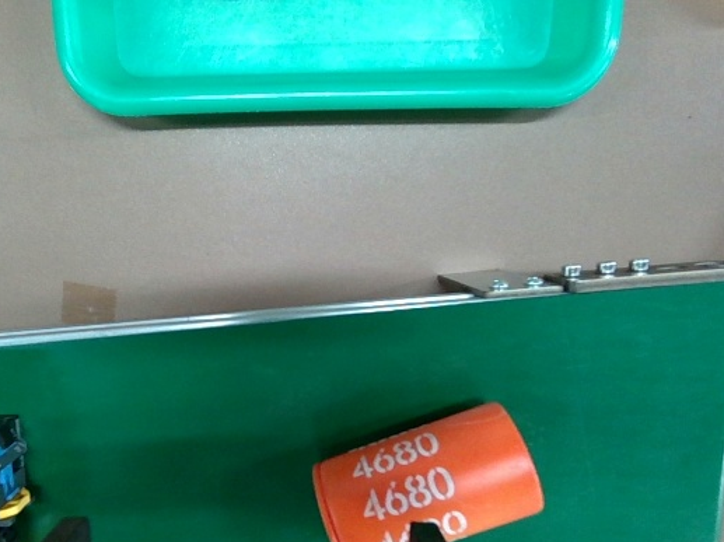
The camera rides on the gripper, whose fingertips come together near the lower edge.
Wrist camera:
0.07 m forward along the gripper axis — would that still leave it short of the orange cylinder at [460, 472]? no
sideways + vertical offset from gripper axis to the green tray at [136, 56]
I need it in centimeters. 6.4 cm to the left, 18.5 cm up
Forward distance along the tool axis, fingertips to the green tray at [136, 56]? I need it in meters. around 0.123 m
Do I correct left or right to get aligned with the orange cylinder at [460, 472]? right
